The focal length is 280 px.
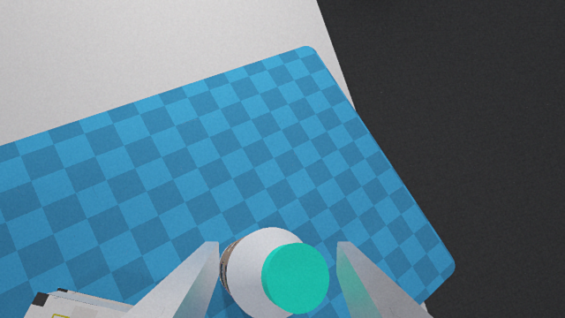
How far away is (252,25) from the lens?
0.384m

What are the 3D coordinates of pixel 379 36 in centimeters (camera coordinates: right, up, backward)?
(63.8, 80.7, -184.4)

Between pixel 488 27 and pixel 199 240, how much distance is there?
111.13 inches

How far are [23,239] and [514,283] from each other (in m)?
2.018

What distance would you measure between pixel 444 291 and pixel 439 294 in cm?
3.8

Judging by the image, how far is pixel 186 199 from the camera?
11.28 inches

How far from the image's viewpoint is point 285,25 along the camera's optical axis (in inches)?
15.75

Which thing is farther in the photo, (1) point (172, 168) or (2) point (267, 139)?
(2) point (267, 139)

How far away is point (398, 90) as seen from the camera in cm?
173.1

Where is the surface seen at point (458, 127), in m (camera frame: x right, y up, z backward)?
(1.113, 0.198, -1.765)

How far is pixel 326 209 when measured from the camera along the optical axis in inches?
12.73

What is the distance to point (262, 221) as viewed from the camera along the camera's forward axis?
0.300 m

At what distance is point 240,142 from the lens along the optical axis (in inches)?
12.69

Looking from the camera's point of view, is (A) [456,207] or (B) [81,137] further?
(A) [456,207]

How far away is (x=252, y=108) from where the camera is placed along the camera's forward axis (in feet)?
1.118

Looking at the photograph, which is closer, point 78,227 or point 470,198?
point 78,227

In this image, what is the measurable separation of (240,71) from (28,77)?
0.718 feet
